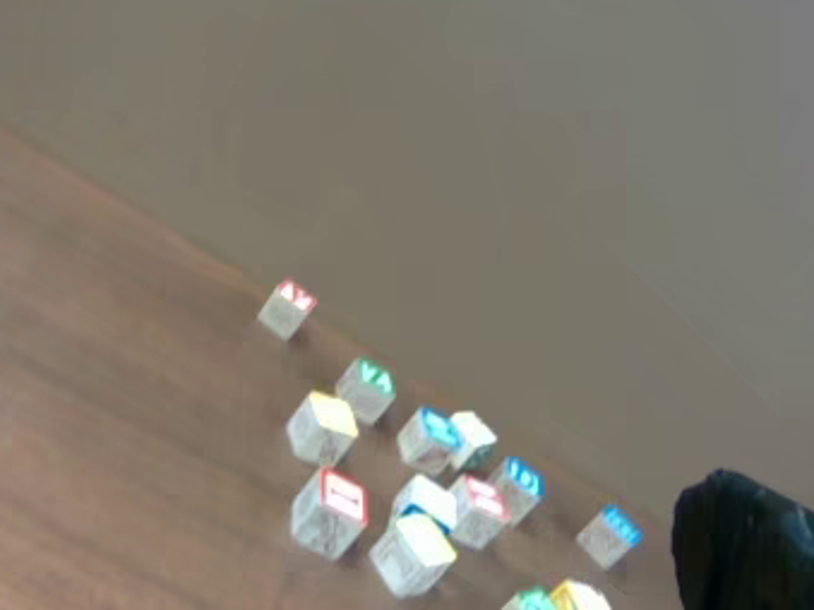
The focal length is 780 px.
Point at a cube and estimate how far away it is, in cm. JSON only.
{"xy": [332, 498], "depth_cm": 41.7}
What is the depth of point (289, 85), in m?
0.600
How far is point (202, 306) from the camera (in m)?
0.571
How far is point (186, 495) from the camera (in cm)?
39.8
